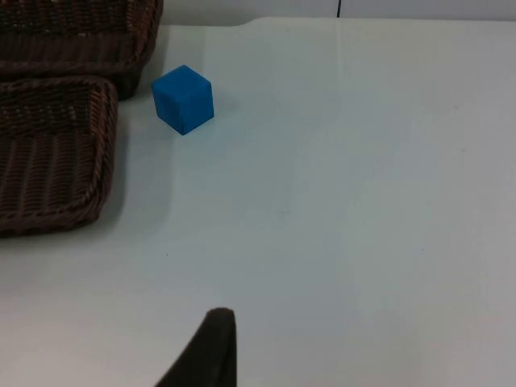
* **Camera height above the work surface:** 15.1 in
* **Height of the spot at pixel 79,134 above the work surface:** 0.6 in
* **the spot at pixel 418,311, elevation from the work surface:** 0.0 in
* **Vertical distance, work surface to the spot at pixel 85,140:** 0.6 in
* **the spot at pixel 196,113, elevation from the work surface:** 0.8 in
